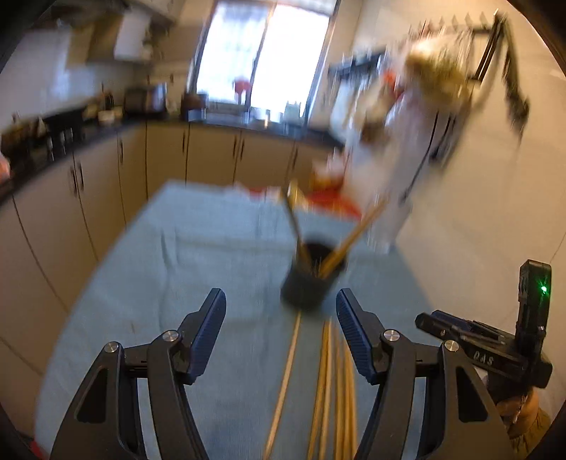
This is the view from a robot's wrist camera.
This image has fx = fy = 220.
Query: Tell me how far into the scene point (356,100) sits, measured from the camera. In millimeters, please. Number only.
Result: 1102
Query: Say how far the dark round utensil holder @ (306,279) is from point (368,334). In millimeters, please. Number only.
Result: 218
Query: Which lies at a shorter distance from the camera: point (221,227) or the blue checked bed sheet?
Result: blue checked bed sheet not found
